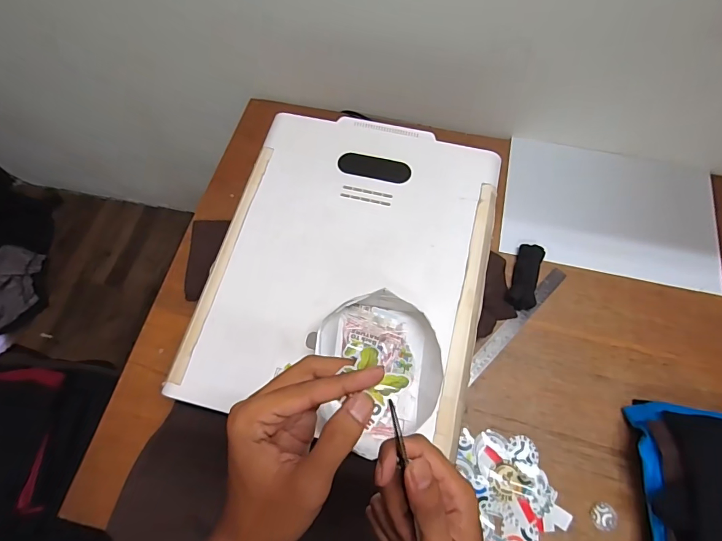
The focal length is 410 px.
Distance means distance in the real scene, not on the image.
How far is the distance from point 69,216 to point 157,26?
92.1 centimetres

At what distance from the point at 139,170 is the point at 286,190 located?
148.9cm

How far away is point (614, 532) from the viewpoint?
2.027 feet

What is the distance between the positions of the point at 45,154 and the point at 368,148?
1.889m

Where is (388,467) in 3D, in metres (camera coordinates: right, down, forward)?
(0.019, 0.133, 0.275)

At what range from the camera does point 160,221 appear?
1.820 metres

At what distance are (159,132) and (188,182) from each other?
0.793ft

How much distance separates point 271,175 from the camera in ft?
2.229

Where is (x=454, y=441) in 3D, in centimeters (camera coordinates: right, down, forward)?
(12.1, 22.2, 52.9)

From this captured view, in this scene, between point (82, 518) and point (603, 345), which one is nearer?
point (82, 518)

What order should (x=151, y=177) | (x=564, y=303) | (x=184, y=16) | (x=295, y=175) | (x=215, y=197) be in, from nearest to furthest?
1. (x=295, y=175)
2. (x=564, y=303)
3. (x=215, y=197)
4. (x=184, y=16)
5. (x=151, y=177)

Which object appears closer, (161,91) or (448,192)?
(448,192)

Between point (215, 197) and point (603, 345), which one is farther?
point (215, 197)

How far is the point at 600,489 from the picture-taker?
0.642 metres

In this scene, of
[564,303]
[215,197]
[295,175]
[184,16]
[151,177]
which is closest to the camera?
[295,175]

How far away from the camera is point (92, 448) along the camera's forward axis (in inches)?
26.21

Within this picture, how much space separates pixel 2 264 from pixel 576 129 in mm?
2100

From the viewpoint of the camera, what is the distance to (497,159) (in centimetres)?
68.3

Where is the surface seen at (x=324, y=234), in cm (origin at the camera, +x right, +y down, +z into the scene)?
(-5.8, -5.8, 64.9)

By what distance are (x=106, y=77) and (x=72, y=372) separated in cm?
127.1

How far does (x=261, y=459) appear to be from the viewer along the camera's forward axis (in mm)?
245

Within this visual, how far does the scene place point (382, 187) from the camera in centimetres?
66.6

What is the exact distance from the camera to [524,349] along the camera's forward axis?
28.54 inches
